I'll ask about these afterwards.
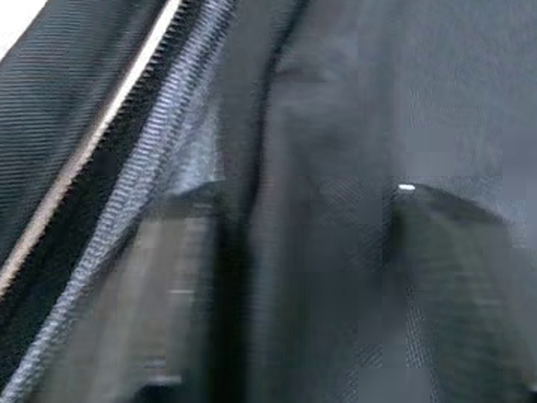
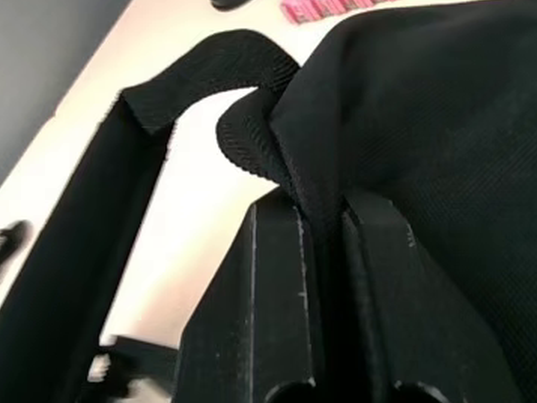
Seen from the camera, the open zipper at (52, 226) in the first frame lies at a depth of 85 millimetres.
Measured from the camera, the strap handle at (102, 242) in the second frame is 118 millimetres away.
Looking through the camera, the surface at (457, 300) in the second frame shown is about 69 millimetres away.
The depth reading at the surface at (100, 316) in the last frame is 114 millimetres.
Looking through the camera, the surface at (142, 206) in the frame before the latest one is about 88 millimetres away.
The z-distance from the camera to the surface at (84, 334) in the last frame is 109 millimetres.
